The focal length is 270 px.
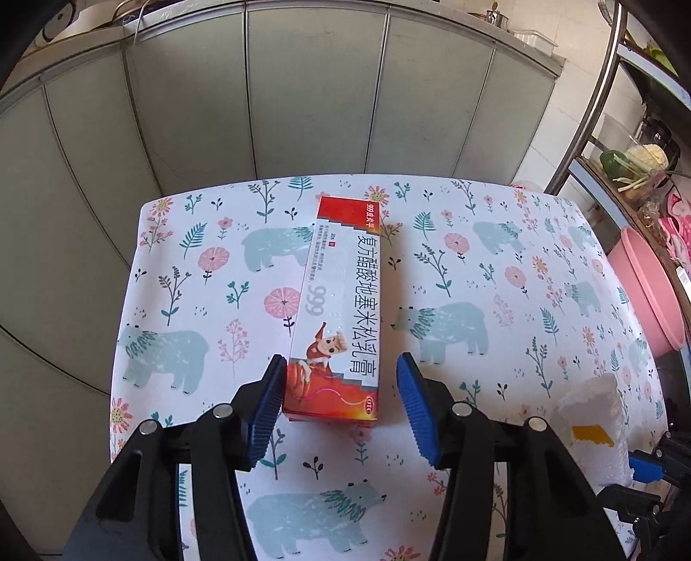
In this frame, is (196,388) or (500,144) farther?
(500,144)

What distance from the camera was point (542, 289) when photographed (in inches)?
7.11

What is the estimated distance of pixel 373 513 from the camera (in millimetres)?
94

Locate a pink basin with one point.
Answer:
(648, 289)

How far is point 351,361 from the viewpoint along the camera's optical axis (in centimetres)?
11.2

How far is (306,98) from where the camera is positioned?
64.2 cm

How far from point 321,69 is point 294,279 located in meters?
0.76

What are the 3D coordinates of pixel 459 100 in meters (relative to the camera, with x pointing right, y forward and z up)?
(0.408, 0.691, 0.683)

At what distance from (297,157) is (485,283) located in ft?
2.76

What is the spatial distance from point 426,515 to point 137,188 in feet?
3.15

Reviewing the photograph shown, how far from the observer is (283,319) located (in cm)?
14.7

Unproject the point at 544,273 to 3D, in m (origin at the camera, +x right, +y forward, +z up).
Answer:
(0.183, 0.191, 0.019)

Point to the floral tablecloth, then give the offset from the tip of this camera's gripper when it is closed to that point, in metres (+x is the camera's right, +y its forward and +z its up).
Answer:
(497, 276), offset (0.119, 0.050, 0.048)

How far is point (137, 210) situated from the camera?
61.4cm

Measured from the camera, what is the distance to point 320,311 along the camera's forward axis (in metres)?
0.12

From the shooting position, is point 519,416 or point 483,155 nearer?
point 519,416

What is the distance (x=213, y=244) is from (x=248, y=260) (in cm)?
3.2

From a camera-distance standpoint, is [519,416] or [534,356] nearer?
[519,416]

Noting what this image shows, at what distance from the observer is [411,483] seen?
104 mm
